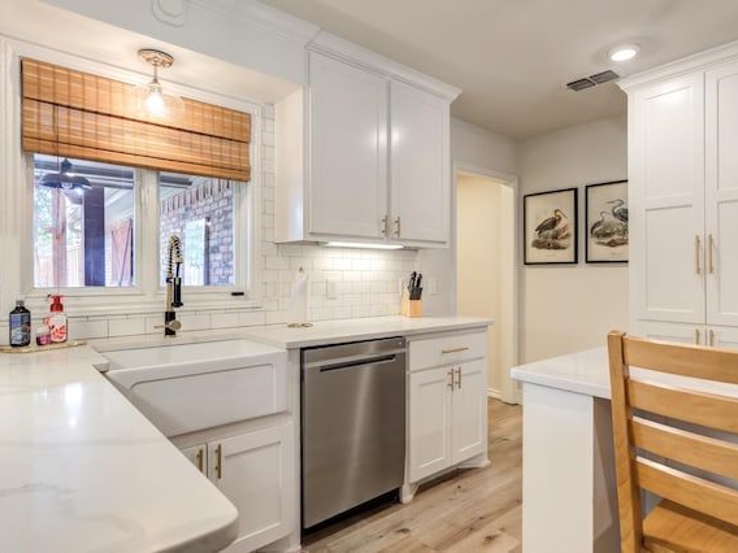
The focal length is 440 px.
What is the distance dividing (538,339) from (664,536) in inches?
125

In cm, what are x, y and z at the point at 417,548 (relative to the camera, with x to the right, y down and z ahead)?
(22, 123, 199)

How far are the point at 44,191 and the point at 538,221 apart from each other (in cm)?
364

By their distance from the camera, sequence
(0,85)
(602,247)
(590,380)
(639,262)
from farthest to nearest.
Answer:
(602,247) → (639,262) → (0,85) → (590,380)

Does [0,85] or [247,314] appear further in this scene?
[247,314]

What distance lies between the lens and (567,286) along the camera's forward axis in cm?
385

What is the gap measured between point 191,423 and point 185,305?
0.77m

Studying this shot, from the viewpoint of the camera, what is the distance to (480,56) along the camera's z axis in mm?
2609

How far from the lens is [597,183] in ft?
11.9

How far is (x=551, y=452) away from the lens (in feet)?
4.10

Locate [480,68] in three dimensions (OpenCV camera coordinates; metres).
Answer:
(0.70, -1.31, 2.76)

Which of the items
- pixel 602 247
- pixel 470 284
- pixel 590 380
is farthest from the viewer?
pixel 470 284

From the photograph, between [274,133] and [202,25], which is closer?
[202,25]

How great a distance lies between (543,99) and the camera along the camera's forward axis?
3.23 metres

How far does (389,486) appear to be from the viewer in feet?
7.53

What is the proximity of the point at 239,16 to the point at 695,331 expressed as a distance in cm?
297

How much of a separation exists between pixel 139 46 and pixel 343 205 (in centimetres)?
119

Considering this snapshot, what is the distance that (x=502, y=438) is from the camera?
337 cm

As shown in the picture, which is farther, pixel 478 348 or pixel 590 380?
pixel 478 348

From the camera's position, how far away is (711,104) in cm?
252

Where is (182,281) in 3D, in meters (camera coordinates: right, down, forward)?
(-0.98, 0.02, 2.32)

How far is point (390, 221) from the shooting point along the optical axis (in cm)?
272

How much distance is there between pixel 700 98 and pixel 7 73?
11.5ft
